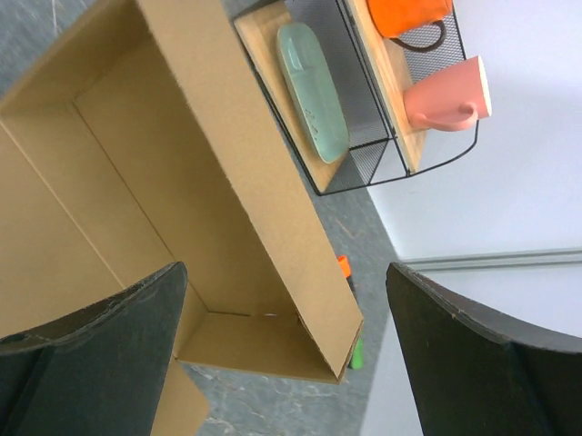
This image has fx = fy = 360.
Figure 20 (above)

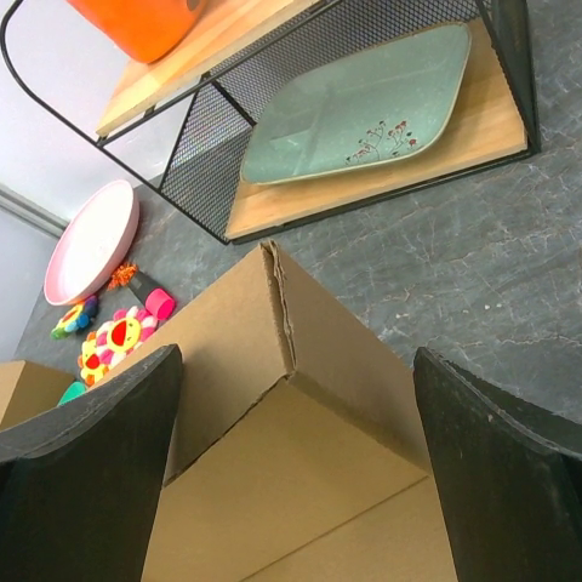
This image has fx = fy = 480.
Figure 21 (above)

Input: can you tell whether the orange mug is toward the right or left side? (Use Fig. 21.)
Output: Left.
